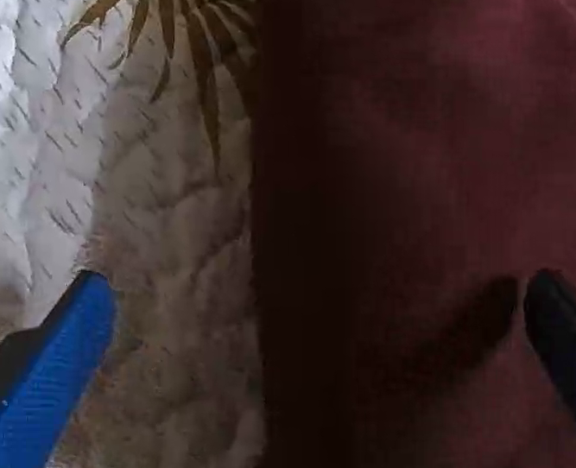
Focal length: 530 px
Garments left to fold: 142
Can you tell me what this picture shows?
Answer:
A close view of dark reddish fabric lying beside a pale, quilted-looking cloth with a brown leafy pattern, with a blue-and-black gripper finger at the left edge and a dark one at the right.
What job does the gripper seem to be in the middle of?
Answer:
Possibly handling or folding cloth.
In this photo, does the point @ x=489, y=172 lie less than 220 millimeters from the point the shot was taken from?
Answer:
Yes
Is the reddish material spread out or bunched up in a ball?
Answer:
The part in view is spread out fairly flat.
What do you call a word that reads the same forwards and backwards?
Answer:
It's called a palindrome.
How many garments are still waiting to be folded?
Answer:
There are 142 garments left to fold.
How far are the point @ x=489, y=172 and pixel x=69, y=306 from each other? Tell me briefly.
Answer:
It comes to 101 millimeters.
